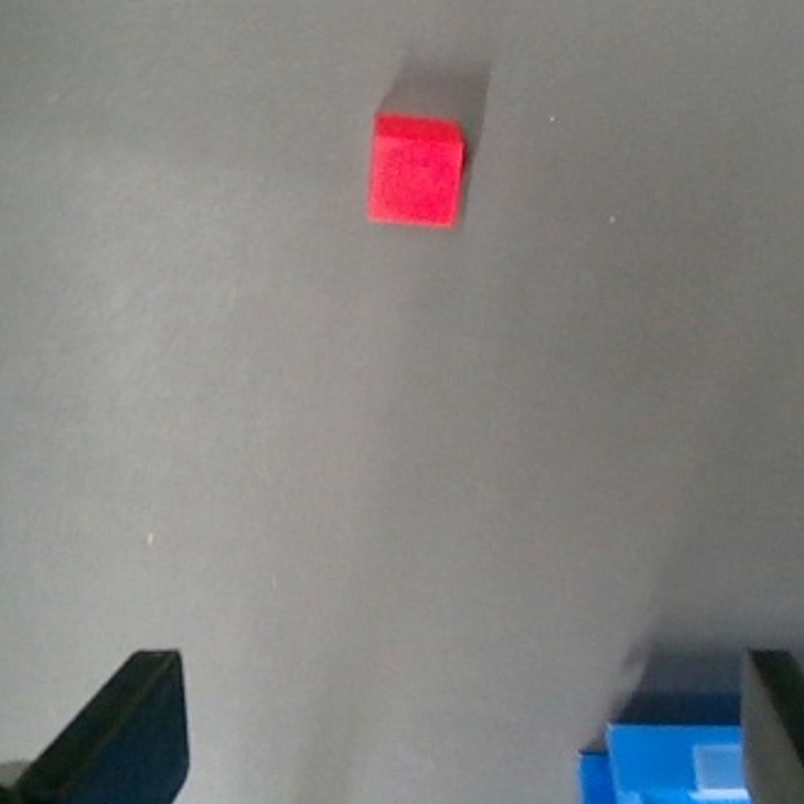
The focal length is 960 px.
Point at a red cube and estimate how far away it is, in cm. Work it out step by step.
Position in the image: (416, 151)
Opposite edges: (411, 222), (421, 116)
Apparent span = sqrt((421 - 411)^2 + (222 - 116)^2) = 106 px
Actual span ≈ 4.5 cm
Depth = focal length * actual span / apparent span = 960 * 4.5 / 106 = 40.8 cm
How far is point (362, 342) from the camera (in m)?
0.47
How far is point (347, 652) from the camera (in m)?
0.55
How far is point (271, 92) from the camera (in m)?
0.41
